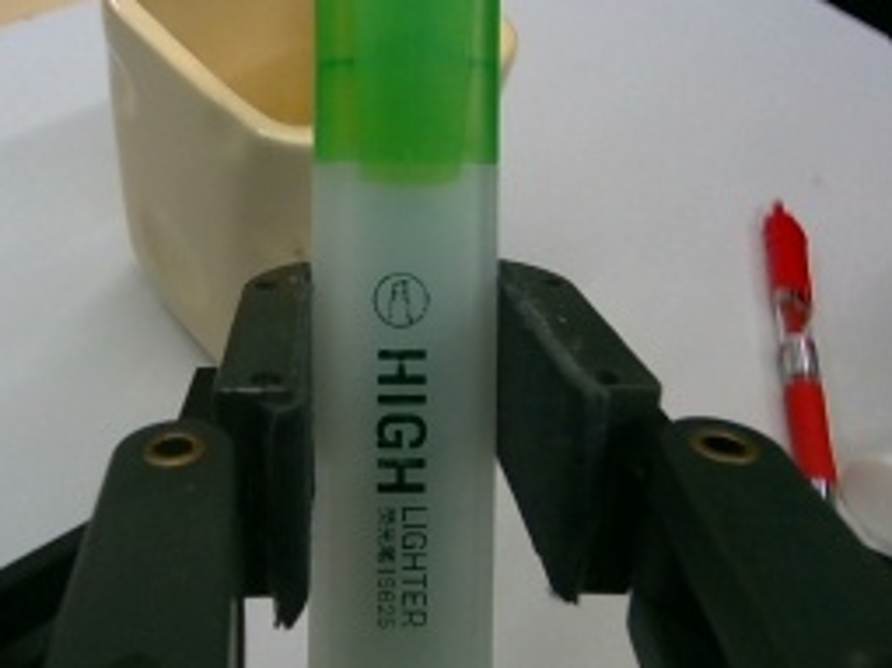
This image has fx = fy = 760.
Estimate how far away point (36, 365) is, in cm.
24.3
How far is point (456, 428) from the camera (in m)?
0.088
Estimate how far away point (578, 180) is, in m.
0.333
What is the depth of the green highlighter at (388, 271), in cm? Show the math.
True size ~ 2.1 cm
Endpoints: (312, 271), (494, 273)
Size in the image = sqrt((494 - 312)**2 + (273 - 271)**2) = 182 px
Distance from the camera = focal length * true size / size in the image = 760 * 2.1 / 182 = 8.8 cm
